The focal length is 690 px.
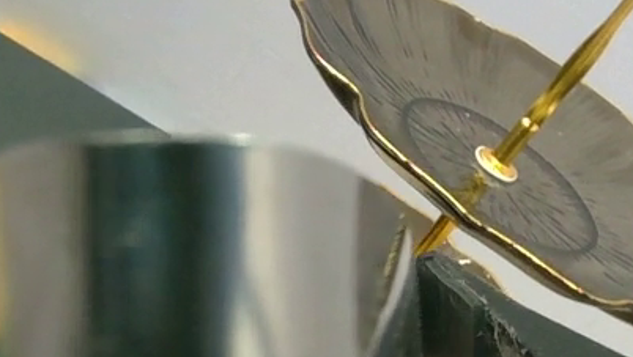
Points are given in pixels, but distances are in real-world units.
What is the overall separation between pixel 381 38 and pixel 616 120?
107mm

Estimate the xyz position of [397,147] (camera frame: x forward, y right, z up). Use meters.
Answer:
(0.181, 0.021, 0.008)

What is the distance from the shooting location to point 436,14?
0.27 meters

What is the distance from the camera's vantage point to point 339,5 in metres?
0.22

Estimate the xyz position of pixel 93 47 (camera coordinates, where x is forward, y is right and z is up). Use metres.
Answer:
(0.539, -0.179, 0.104)

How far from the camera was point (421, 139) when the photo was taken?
21.8 cm

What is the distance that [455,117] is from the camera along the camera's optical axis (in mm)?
244

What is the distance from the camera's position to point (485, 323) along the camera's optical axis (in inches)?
4.00

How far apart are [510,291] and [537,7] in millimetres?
227

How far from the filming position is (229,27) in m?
0.50

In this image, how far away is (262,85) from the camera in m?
0.52

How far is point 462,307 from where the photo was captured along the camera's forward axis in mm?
113

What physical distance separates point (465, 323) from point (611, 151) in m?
0.18

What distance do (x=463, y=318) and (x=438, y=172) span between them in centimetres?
9.2

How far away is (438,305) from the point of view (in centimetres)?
12.7

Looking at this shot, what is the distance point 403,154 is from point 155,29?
387mm

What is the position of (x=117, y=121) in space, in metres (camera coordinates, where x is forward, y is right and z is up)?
(0.459, -0.136, 0.038)
